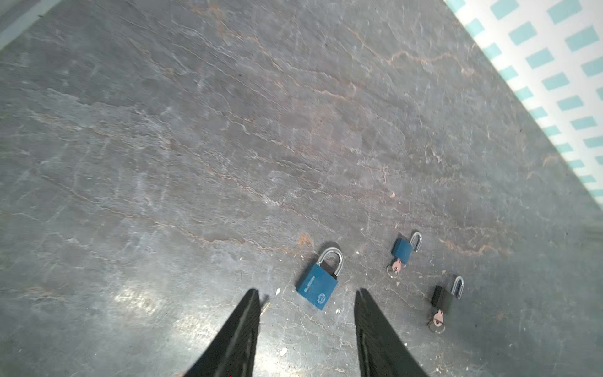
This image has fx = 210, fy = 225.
**what depth is the black padlock at <443, 299> at
Give it in inches.**
11.9

**How far is the small blue padlock at <404, 250> from me, looking through this camera in inches?**
11.2

**Report the depth value at the shut blue padlock at <317, 283>. Give it in inches.**
9.2

**How far does the shut blue padlock at <317, 283> sit from the small blue padlock at <404, 250> in inches?**
5.2

**So how far away from us is the spot at <364, 50> in this picture in inches?**
11.7

**If you measured straight from the spot at <279, 328> to the black padlock at <443, 299> with a ruler, what would you get in inches?**
9.5

**So how far away from us is the spot at <415, 139> in this picture in inches?**
12.5

